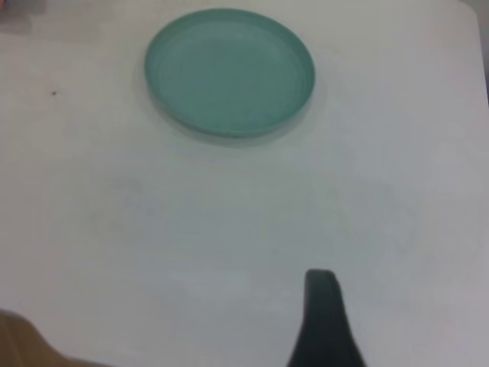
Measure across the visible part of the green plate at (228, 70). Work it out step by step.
Real size ≈ 20.3 cm
Edge pixels: (146, 73), (314, 73)
Apparent size = 314 - 146 = 168 px
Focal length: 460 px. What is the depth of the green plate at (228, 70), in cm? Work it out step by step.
Depth = focal length · real size / apparent size = 460 · 20.3 / 168 = 55.6 cm
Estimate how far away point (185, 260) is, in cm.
45.1
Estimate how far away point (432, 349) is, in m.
0.430
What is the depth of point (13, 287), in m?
0.424
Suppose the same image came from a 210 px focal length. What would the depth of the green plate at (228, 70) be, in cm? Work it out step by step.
Depth = focal length · real size / apparent size = 210 · 20.3 / 168 = 25.4 cm
